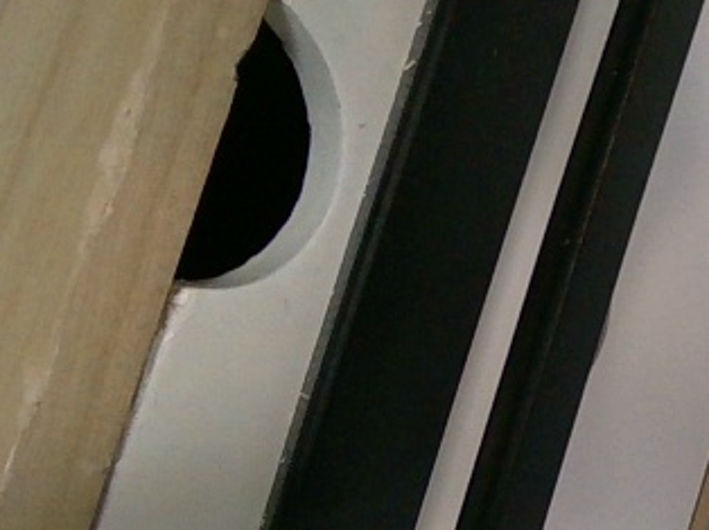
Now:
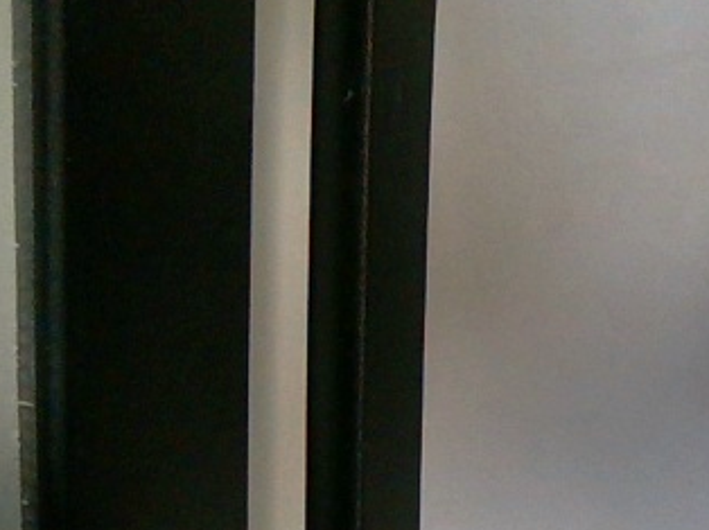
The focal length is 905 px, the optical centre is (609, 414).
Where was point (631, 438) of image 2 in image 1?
out of view
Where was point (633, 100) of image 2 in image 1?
out of view
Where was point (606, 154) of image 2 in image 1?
out of view
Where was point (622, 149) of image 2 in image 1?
out of view
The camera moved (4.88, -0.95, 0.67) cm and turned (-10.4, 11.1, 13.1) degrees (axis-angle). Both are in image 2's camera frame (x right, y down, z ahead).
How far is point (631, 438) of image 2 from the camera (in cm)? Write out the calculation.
Same point in image 1: out of view, so can't triangulate
Depth by eye ≈ 26.2 cm
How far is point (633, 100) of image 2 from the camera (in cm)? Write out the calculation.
Same point in image 1: out of view, so can't triangulate
Depth by eye ≈ 25.4 cm
